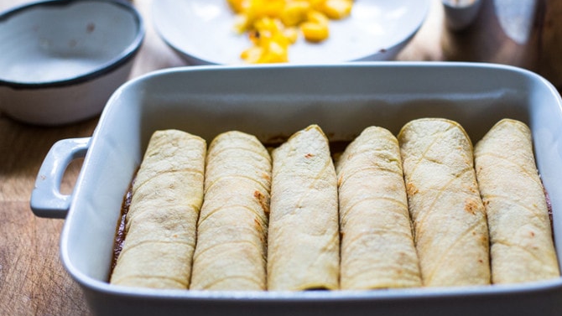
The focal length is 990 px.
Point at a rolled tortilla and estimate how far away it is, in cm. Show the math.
Position in the image: (444, 204)
Edge pixels: (428, 118), (461, 284)
Size in pixels = sqrt((461 - 428)^2 + (284 - 118)^2) = 169 px
Real size: about 10.7 cm
Distance from the camera = focal length * real size / size in pixels = 990 * 10.7 / 169 = 62.7 cm
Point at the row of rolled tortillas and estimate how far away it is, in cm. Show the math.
Position in the image: (338, 212)
Edge pixels: (127, 219), (546, 205)
Size in pixels = sqrt((546 - 127)^2 + (219 - 205)^2) = 419 px
Real size: about 26.5 cm
Distance from the camera = focal length * real size / size in pixels = 990 * 26.5 / 419 = 62.6 cm
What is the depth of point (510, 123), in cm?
67.6
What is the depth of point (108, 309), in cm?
54.4
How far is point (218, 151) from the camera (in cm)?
68.2
